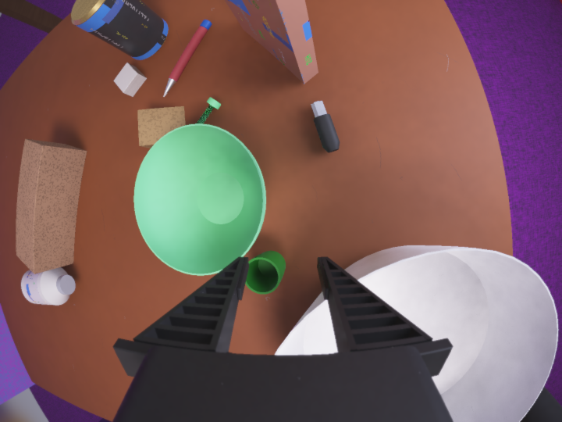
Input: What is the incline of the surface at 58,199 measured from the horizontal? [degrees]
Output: 90
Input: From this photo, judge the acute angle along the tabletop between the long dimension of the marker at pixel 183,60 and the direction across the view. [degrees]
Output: 61
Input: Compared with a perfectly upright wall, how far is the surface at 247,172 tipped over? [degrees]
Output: 39
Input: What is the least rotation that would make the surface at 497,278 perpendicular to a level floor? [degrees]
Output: 10
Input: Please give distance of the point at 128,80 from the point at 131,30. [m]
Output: 0.068
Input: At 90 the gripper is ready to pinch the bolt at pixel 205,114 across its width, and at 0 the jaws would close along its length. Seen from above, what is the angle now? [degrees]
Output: 53
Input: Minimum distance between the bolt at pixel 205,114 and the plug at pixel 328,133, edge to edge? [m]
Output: 0.095
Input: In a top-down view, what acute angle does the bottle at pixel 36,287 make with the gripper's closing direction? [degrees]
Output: 12
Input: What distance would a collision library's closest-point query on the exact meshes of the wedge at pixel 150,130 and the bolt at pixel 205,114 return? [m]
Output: 0.015
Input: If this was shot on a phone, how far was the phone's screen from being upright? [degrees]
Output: 78
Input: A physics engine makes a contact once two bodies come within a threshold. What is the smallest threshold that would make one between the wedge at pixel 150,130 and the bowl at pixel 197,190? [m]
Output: 0.037
